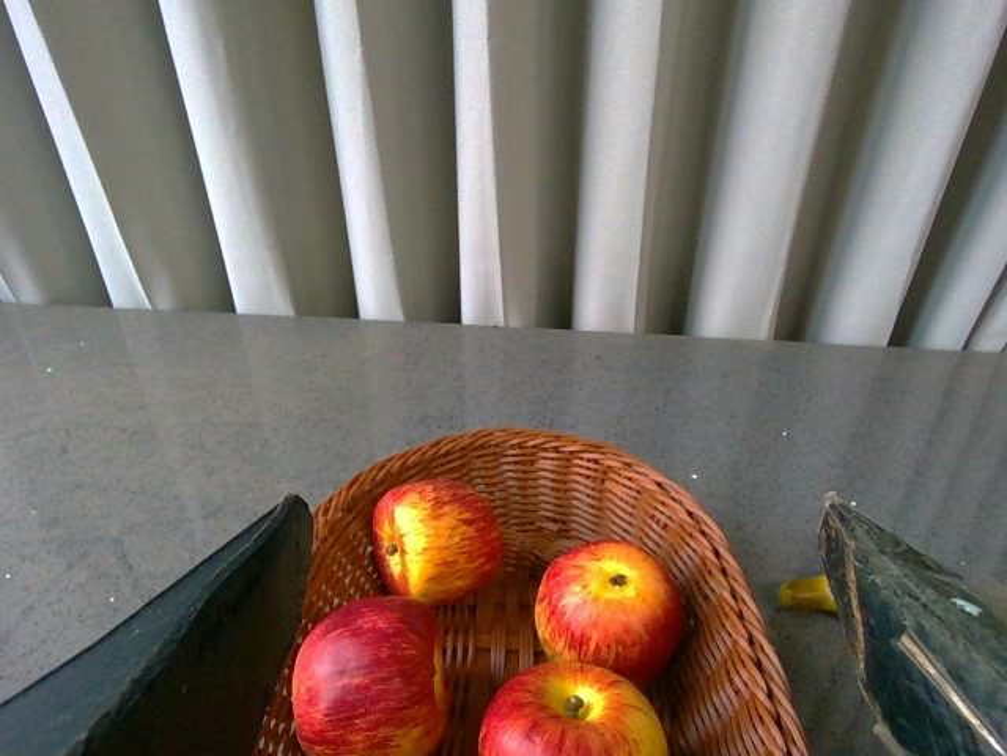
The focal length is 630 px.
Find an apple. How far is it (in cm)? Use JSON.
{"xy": [368, 693], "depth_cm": 23.6}
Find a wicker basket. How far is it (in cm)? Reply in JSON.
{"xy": [560, 492], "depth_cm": 39.9}
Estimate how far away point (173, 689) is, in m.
0.07
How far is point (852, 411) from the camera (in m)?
0.55
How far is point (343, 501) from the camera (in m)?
0.36
